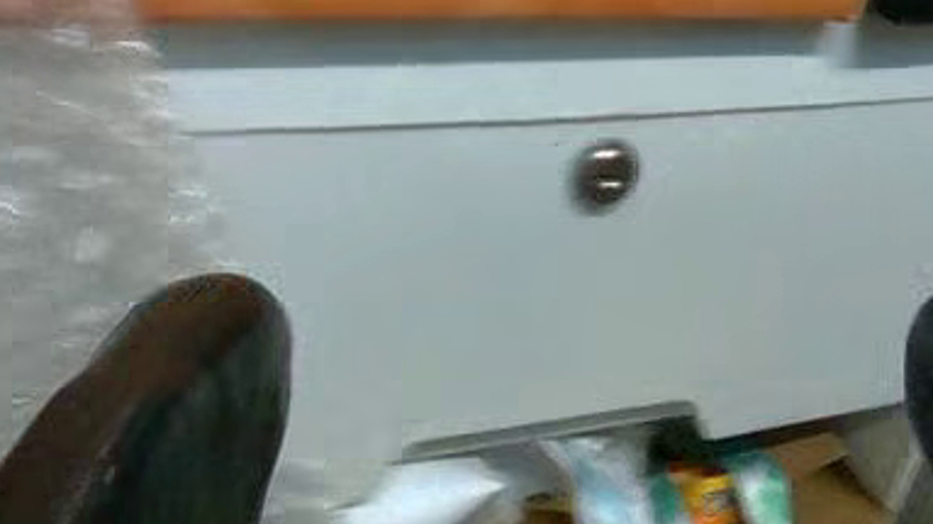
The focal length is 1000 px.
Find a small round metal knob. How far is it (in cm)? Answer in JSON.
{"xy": [610, 166], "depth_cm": 28.6}
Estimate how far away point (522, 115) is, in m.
0.266
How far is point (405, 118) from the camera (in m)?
0.254
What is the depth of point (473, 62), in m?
0.252
